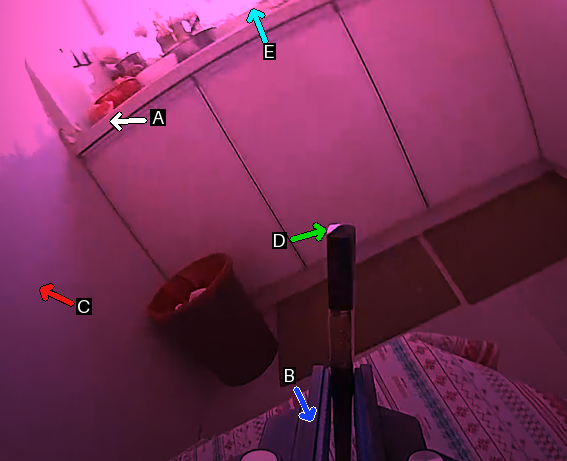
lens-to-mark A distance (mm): 1065
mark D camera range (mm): 1224
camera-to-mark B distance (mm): 94
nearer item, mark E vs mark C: mark C
